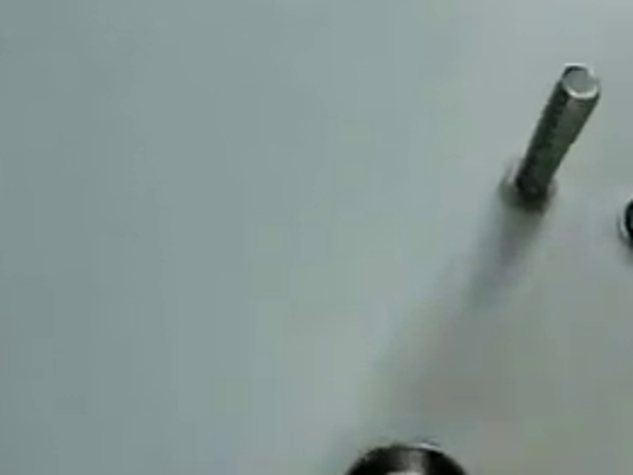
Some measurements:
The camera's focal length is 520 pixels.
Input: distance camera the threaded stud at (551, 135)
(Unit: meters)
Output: 0.101 m
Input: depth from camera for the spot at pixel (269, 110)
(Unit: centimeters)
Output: 16.7 cm
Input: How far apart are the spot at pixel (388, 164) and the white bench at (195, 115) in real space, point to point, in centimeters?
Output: 7.0 cm
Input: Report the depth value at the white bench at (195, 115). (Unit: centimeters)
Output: 17.3 cm
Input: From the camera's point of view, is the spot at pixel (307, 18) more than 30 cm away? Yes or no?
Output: No
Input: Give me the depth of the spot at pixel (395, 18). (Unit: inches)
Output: 6.6 in
